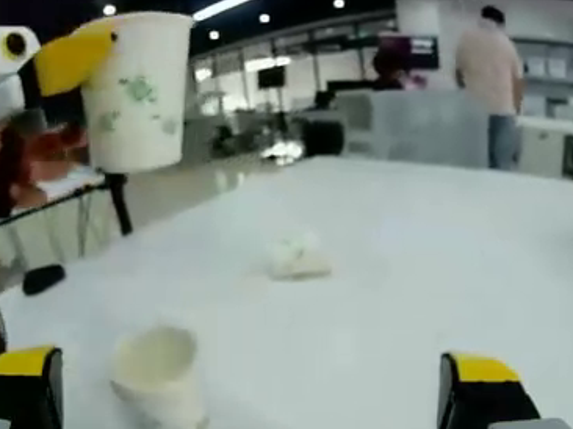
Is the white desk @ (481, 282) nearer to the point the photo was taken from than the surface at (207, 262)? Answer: yep
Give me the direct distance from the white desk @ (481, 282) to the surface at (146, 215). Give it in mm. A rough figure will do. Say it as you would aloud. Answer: three thousand five hundred fifty-nine millimetres
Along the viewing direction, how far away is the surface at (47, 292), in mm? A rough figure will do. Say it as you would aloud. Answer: four hundred seventy-two millimetres
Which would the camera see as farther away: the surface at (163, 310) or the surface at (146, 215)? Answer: the surface at (146, 215)
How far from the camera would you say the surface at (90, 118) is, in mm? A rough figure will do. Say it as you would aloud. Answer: one hundred fifty-one millimetres
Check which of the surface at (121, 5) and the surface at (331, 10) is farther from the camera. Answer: the surface at (331, 10)
